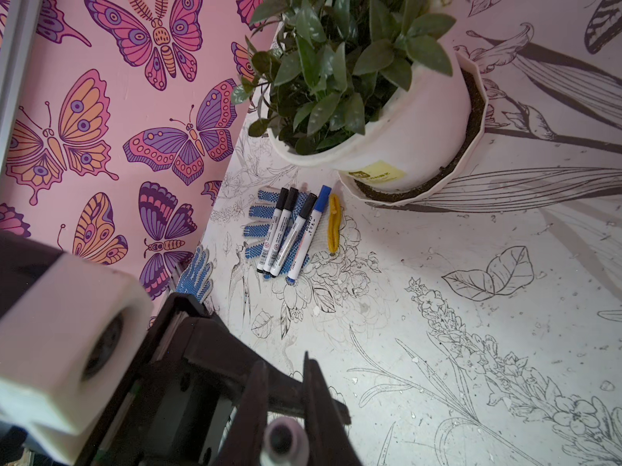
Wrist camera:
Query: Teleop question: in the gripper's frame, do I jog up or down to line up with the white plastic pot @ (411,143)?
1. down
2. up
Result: 2. up
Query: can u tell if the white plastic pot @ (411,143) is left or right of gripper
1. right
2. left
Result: 1. right
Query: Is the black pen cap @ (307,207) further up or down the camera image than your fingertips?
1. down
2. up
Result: 2. up
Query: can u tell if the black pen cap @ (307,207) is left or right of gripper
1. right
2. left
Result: 1. right
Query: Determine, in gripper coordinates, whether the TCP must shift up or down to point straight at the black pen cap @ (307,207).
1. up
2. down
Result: 2. down
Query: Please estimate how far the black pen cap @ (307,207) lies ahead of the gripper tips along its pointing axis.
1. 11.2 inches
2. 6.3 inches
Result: 1. 11.2 inches
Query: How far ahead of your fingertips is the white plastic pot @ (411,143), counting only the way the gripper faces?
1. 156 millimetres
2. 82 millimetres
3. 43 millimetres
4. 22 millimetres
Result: 1. 156 millimetres
